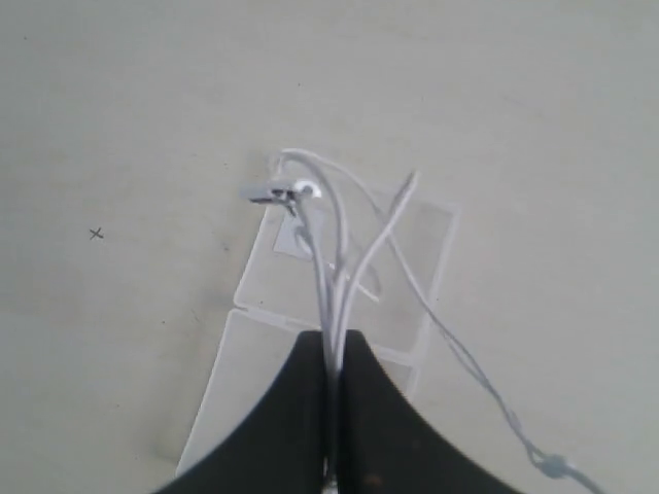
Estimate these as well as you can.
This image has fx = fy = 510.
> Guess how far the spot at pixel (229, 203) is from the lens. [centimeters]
around 31.2 centimeters
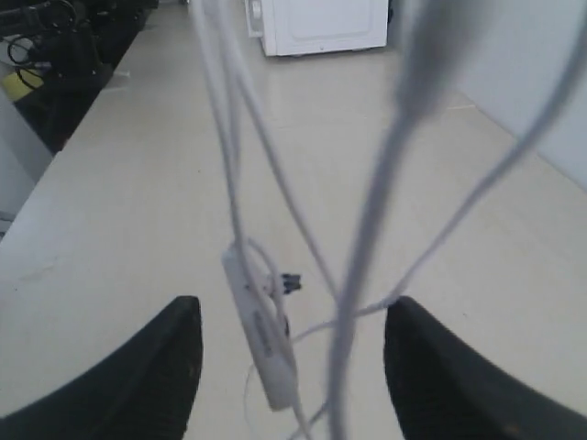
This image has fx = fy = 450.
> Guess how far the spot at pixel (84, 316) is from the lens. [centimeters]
around 42.5 centimeters
